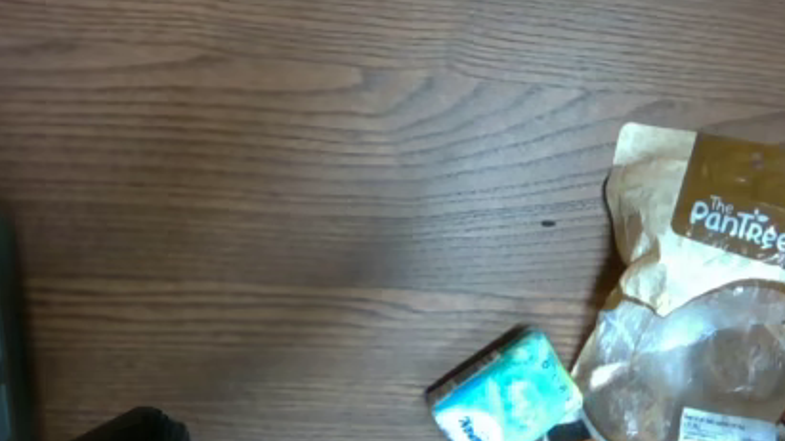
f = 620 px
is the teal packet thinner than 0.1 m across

yes

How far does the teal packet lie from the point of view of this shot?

about 0.342 m

